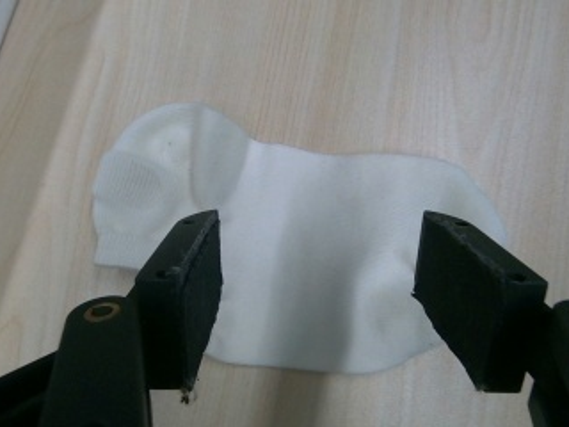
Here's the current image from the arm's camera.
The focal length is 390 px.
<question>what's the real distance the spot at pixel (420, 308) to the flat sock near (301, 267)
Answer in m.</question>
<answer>It's about 0.049 meters.</answer>
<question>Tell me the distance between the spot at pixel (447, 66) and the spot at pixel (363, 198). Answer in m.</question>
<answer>approx 0.069 meters</answer>
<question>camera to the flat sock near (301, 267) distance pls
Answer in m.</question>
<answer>Roughly 0.152 meters from the viewpoint.</answer>
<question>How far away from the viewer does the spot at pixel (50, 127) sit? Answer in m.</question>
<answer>Roughly 0.161 meters.</answer>
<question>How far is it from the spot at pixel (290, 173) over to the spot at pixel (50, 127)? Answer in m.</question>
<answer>I'd say 0.103 meters.</answer>
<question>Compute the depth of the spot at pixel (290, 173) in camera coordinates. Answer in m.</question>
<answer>0.158 meters or so.</answer>
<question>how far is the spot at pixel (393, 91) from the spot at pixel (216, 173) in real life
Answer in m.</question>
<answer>0.082 meters or so.</answer>
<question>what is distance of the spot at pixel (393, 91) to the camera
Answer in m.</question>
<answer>The spot at pixel (393, 91) sits about 0.163 meters away.</answer>
